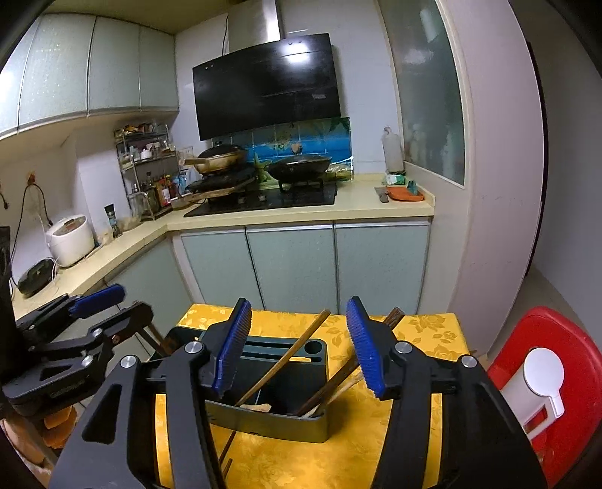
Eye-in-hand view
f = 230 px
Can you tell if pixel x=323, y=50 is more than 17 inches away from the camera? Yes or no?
yes

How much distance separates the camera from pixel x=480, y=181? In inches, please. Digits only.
17.4

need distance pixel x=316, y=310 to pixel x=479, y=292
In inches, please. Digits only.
28.4

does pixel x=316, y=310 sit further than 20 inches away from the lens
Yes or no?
yes

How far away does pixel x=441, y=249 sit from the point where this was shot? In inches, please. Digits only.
27.5

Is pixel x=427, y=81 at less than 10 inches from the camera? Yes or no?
no

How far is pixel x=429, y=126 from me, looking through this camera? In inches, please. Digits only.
27.8

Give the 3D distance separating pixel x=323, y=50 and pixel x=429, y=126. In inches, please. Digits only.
27.7

